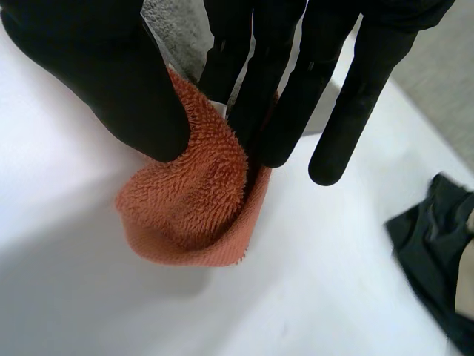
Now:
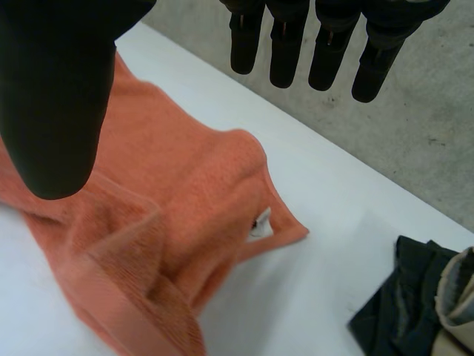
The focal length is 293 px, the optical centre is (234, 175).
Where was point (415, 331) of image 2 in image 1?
[445, 238]
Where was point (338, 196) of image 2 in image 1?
[390, 125]
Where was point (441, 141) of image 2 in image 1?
out of view
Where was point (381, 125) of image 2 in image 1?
[450, 70]
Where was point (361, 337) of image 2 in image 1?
[396, 233]
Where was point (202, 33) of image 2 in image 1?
out of view
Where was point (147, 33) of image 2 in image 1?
out of view
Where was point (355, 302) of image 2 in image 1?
[392, 210]
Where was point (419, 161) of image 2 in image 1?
out of view
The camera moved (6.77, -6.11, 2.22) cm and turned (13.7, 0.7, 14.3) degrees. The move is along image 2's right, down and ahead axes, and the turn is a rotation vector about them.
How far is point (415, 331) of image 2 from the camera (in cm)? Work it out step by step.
Match in image 1: (445, 238)
Lens distortion: small
Without the rotation = (445, 238) rotated by (-13.7, -0.7, -14.3) degrees = (471, 256)
Disparity in y = 256 - 331 = -75 px
Pixels from centre = 256 - 175 = 81 px
Depth = (focal length * move down - pixels from centre * move ahead) / disparity = (293 * (-6.11) - 81 * 2.22) / (-75) = (-1790.23 - 179.82) / (-75) = -1970.05 / (-75) = 26.3 cm
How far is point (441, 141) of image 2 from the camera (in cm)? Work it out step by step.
Match in image 1: out of view, so can't triangulate
Depth ~ 53.1 cm
